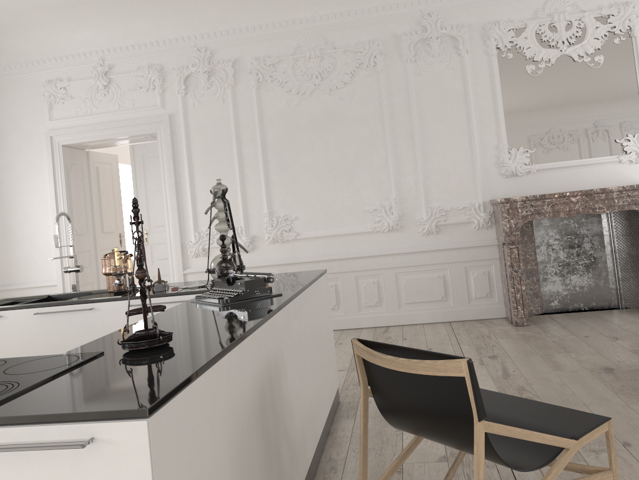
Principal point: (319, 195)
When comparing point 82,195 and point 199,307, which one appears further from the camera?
point 82,195

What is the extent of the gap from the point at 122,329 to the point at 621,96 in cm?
545

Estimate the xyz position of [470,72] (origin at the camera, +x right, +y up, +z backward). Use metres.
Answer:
(1.60, 1.31, -5.87)

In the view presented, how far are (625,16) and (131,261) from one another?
5.31m

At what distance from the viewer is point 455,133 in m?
5.89

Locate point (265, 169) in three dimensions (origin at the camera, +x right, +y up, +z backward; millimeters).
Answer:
(-605, 292, -6179)

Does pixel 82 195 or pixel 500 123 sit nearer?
pixel 500 123

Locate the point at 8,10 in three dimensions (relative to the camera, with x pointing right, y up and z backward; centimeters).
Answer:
(-337, 201, -598)

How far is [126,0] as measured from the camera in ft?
19.8

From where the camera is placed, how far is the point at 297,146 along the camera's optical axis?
20.2 feet

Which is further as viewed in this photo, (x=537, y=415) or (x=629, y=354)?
(x=629, y=354)

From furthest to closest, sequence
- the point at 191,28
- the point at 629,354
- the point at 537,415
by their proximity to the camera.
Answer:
1. the point at 191,28
2. the point at 629,354
3. the point at 537,415

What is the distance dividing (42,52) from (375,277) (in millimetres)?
4733

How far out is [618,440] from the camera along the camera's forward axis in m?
2.70

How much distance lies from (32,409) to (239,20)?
5.61m

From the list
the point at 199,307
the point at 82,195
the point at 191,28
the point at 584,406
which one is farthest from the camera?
the point at 82,195

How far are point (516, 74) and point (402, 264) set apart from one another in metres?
2.34

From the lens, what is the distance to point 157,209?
6.95m

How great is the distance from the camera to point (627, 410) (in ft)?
10.0

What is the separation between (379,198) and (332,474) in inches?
143

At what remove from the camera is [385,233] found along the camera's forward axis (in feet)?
19.6

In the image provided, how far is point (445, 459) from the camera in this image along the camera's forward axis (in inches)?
106

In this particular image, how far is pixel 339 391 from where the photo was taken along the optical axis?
12.8 feet
